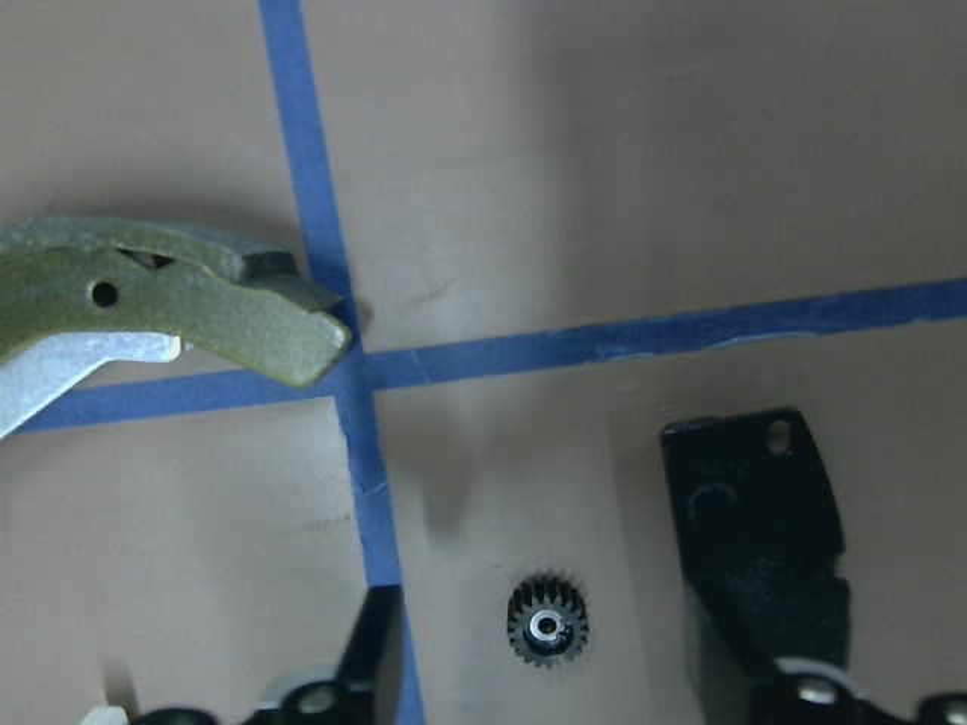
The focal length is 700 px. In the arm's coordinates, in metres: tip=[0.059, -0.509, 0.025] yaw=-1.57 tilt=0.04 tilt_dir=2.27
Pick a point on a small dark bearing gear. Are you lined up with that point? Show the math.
Small dark bearing gear: pixel (546, 607)
Going straight down, the gripper lands at: (537, 559)
Error right in the picture: about 0.002 m
Error up in the picture: about -0.011 m
Picture right, in the arm's axes = (cos(yaw), sin(yaw)) = (cos(-1.57), sin(-1.57)) = (0.001, -1.000)
Picture up, in the arm's axes = (-sin(yaw), cos(yaw)) = (1.000, 0.001)
Move = error right * picture right + error up * picture up = 0.002 * (0.001, -1.000) + (-0.011) * (1.000, 0.001) = (-0.011, -0.002) m
New position = tip + move = (0.059, -0.509) + (-0.011, -0.002) = (0.048, -0.511) m
Length of the move = sqrt((-0.011)^2 + (-0.002)^2) = 0.011 m
Lined up (within 0.02 m)? 0.011 < 0.02, so yes
